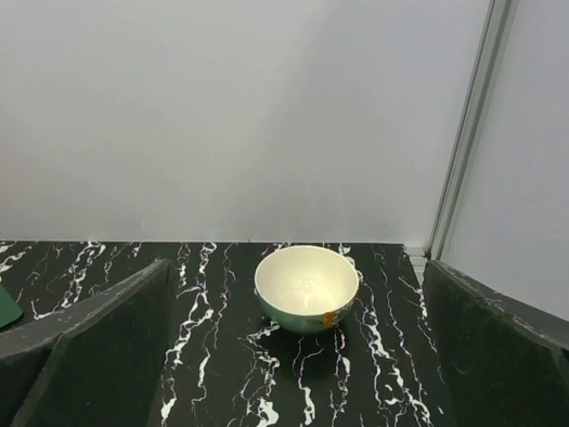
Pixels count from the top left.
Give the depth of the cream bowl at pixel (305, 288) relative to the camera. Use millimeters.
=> Its depth is about 684 mm.
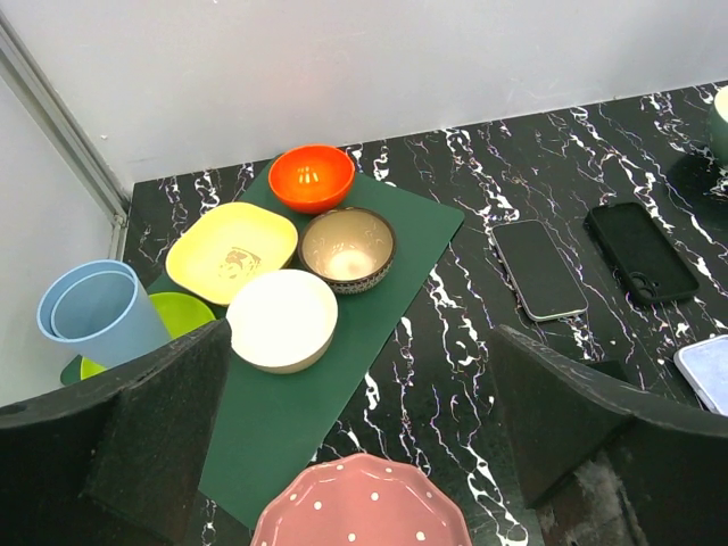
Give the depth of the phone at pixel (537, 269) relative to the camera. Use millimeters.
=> Its depth is about 538 mm.
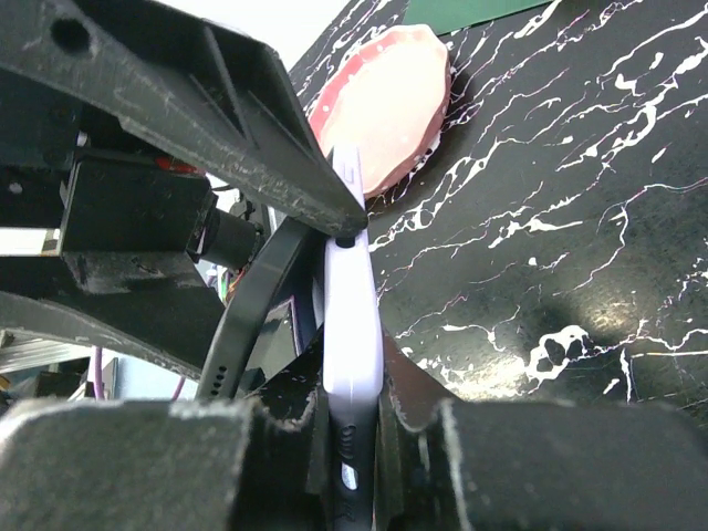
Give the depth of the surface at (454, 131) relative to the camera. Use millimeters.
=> Its depth is about 377 mm.
